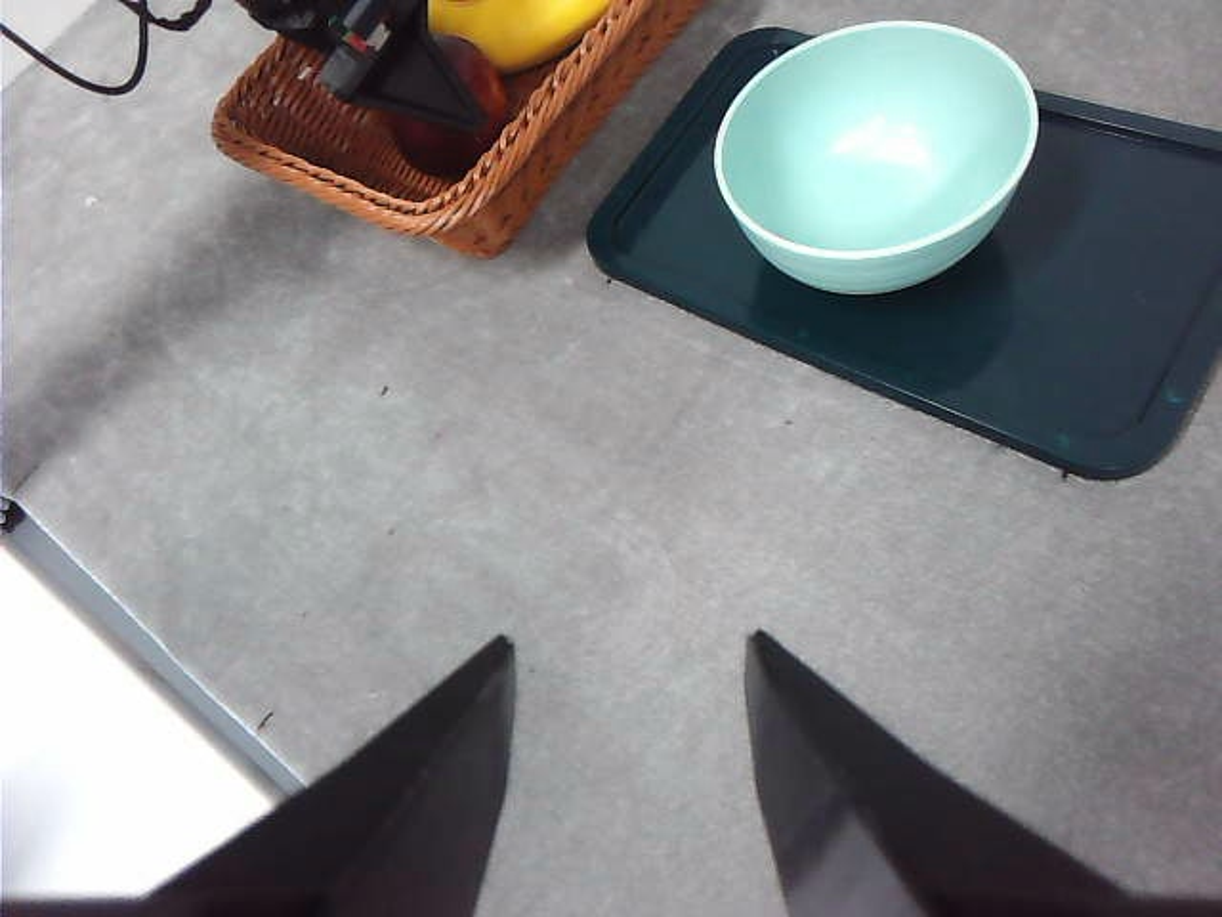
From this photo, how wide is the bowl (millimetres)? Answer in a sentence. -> It's about 118 mm across.
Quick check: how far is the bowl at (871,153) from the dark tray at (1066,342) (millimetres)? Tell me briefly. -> 121 mm or so.
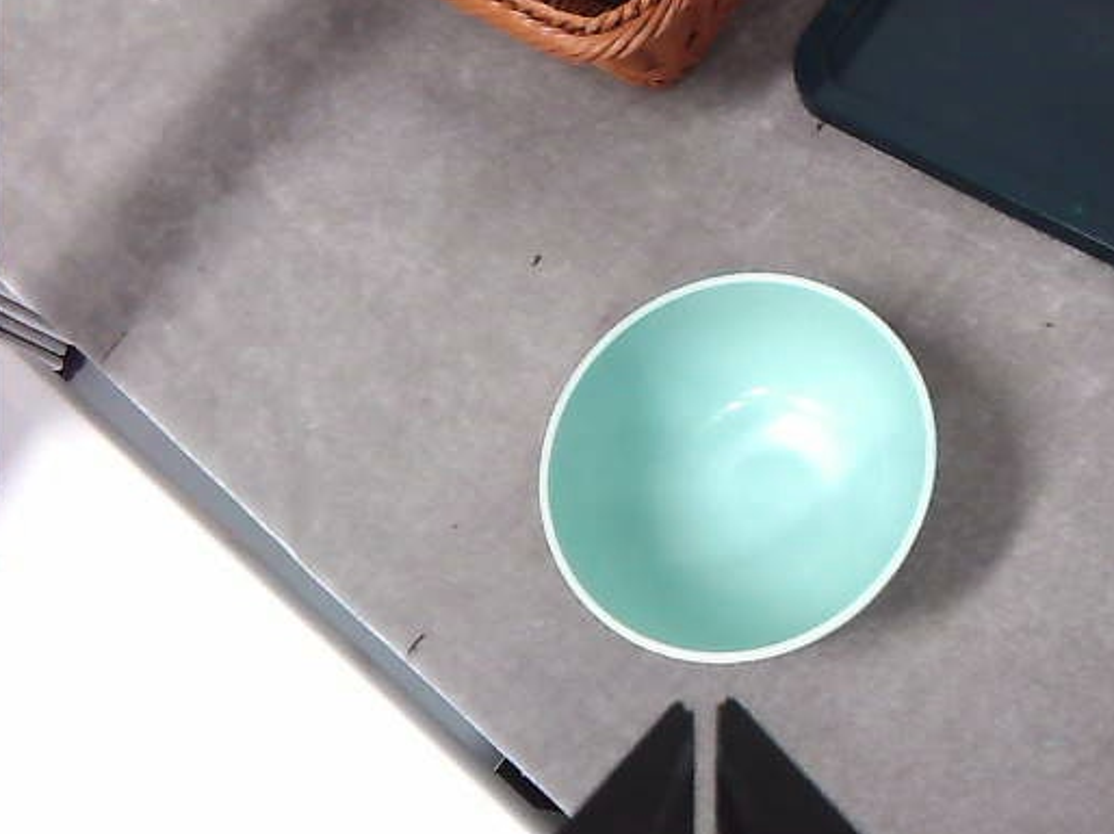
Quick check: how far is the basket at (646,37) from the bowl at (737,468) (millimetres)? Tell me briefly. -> 151 mm or so.
